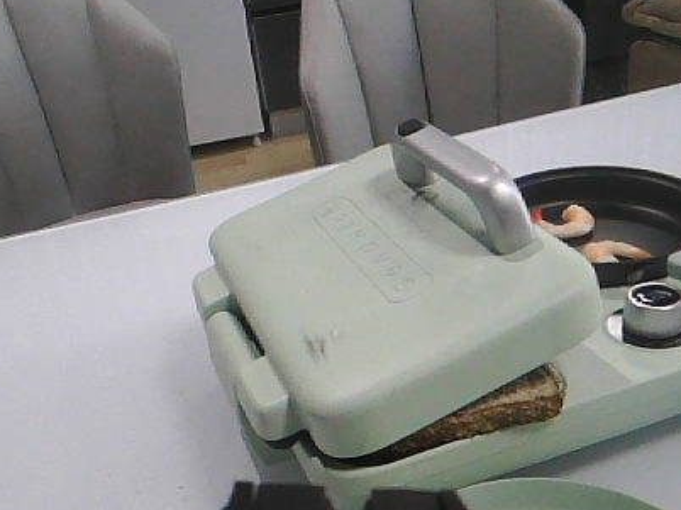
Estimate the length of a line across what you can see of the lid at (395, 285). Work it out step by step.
Actual span: about 18.7 cm
Endpoints: (224, 378), (527, 215)
Apparent span = sqrt((527 - 224)^2 + (378 - 215)^2) = 344 px
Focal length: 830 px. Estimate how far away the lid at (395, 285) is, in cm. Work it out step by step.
Depth = focal length * actual span / apparent span = 830 * 18.7 / 344 = 45.1 cm
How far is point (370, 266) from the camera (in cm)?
46.9
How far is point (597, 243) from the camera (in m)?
0.573
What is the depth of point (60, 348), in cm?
65.8
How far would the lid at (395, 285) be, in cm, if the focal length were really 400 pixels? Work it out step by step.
Depth = focal length * actual span / apparent span = 400 * 18.7 / 344 = 21.7 cm
